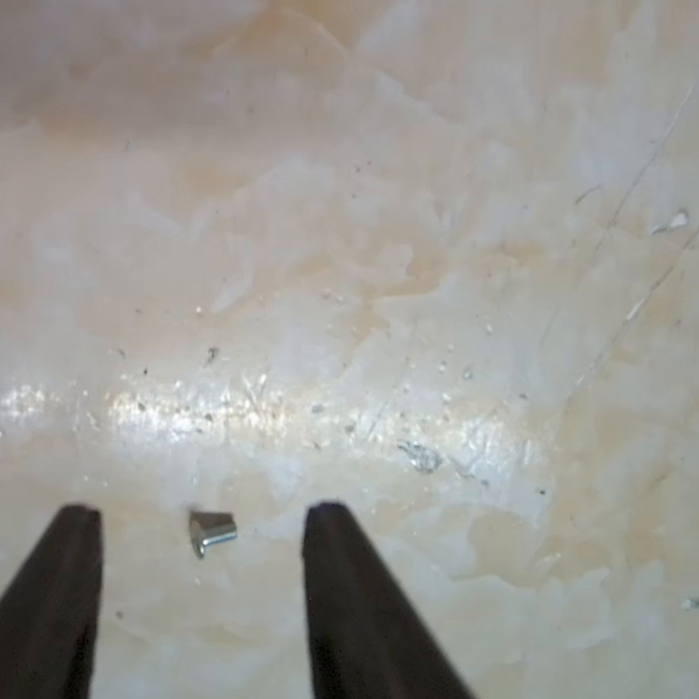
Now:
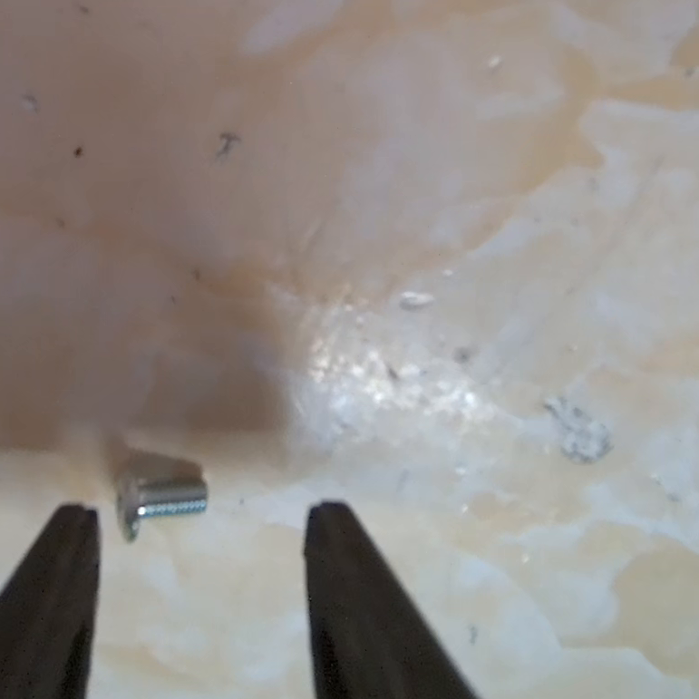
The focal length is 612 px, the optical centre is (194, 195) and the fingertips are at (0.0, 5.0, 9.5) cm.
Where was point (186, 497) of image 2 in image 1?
[226, 530]
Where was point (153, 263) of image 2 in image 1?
[187, 417]
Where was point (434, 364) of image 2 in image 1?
[337, 437]
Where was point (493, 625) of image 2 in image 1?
[409, 575]
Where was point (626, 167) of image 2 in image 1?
[402, 324]
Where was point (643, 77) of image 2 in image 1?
[397, 283]
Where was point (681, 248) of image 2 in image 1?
[442, 355]
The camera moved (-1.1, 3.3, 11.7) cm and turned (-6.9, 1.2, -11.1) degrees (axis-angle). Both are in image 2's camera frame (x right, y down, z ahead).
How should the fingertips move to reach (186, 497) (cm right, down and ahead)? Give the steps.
Same point in image 1: (226, 530)
Lens distortion: small, but non-square pixels can throw off triangulation
Depth by eye ≈ 11.2 cm
Right of the camera ≈ -0.2 cm
Down from the camera ≈ 5.2 cm
Offset = (right, down, depth) - fingertips = (-0.2, 5.2, 11.2) - (0.0, 5.0, 9.5) = (-0.2, 0.2, 1.7) cm
Between the fingers? maybe
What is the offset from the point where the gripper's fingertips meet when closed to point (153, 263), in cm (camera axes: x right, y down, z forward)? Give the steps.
Same point in image 1: (187, 417)
Lens distortion: small, but non-square pixels can throw off triangulation
Depth by eye ≈ 10.2 cm
Right of the camera = (x - centre x) * depth / focal length = (153 - 194) * 10.2 / 612 = -0.7 cm
Down from the camera = (y - centre y) * depth / focal length = (263 - 195) * 10.2 / 612 = 1.1 cm
Offset = (right, down, depth) - fingertips = (-0.7, 1.1, 10.2) - (0.0, 5.0, 9.5) = (-0.7, -3.9, 0.7) cm
Between the fingers? no
